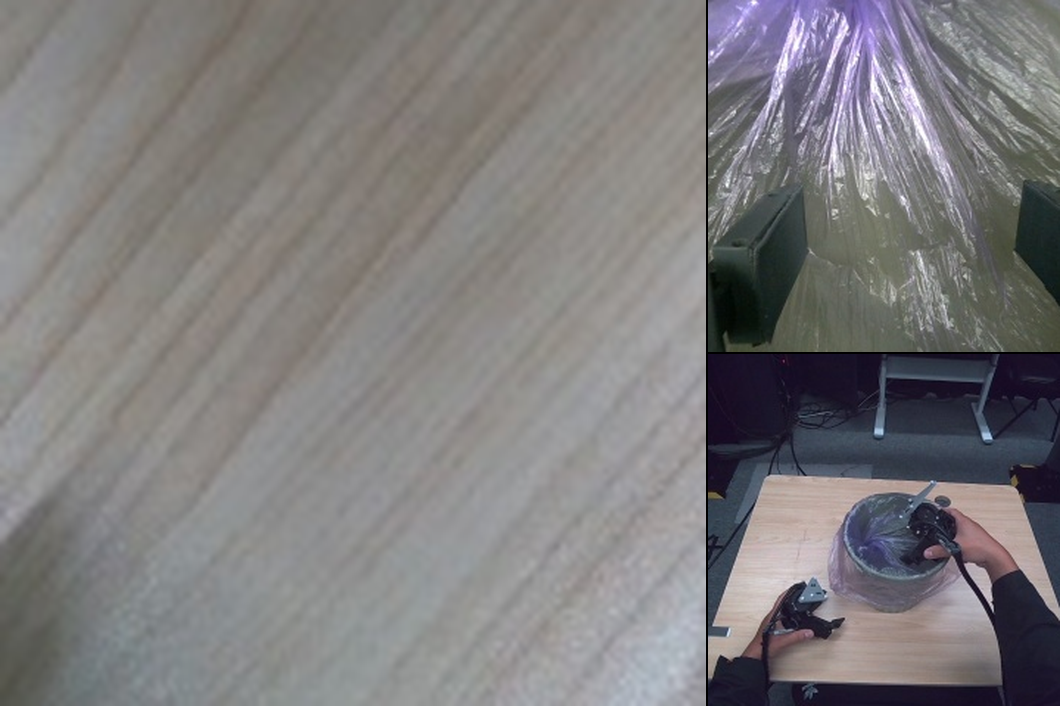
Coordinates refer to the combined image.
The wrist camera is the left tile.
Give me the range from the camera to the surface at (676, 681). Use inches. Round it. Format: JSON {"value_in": 4}
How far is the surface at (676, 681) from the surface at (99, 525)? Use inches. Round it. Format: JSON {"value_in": 2}
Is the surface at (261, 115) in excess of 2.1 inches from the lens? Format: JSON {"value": true}
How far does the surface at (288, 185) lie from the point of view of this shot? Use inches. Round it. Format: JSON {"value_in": 5}
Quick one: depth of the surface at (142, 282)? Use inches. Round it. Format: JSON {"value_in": 5}
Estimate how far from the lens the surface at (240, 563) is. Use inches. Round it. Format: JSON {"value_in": 4}
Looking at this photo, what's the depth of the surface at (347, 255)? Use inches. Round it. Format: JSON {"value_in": 5}
